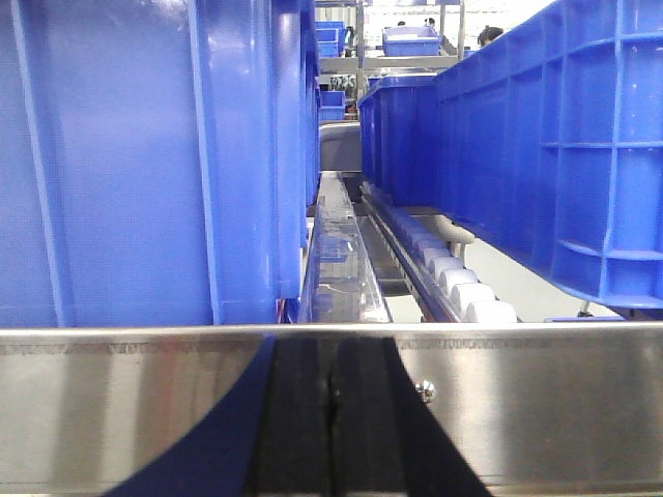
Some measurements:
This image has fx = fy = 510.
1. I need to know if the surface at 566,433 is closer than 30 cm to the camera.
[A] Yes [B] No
[A]
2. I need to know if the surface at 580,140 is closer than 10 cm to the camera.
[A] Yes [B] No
[B]
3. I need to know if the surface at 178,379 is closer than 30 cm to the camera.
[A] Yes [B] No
[A]
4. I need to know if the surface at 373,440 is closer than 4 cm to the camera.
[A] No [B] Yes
[A]
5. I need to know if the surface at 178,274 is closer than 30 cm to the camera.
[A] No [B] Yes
[B]
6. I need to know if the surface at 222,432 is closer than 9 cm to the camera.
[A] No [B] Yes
[B]
